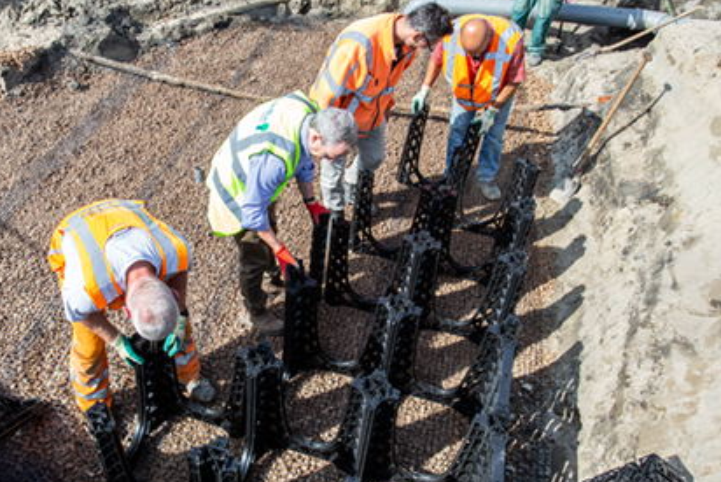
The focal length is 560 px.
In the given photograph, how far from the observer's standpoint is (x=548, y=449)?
13.8 ft

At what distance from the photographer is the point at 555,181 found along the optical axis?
655 centimetres

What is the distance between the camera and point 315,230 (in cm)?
448

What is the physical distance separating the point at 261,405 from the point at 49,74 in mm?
5902

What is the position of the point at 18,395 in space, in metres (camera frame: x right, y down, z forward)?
(-2.53, 1.14, 3.84)

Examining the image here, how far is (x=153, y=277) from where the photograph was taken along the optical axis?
2.81 metres

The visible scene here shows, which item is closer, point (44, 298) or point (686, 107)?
point (44, 298)

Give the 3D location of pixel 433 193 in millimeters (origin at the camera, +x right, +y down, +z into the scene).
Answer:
(603, -401, 4876)

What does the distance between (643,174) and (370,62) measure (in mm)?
2888

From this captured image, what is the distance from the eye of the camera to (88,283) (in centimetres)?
280

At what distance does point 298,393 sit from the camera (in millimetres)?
4261

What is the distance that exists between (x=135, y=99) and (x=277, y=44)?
2400mm

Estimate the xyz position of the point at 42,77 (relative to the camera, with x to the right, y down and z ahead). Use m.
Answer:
(-4.16, -2.14, 6.92)

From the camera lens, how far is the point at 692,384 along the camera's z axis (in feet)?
12.0

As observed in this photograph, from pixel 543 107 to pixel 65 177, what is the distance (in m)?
5.70

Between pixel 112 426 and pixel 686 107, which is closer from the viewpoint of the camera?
pixel 112 426

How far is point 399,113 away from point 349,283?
2.99m

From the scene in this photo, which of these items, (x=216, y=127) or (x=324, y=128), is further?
(x=216, y=127)

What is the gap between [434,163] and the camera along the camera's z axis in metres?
6.68

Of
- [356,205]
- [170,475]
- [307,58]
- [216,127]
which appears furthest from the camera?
[307,58]

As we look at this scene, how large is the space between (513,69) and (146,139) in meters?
4.06

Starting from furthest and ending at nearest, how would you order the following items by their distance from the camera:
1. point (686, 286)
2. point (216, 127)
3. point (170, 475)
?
point (216, 127) → point (686, 286) → point (170, 475)

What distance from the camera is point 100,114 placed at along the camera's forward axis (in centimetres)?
660
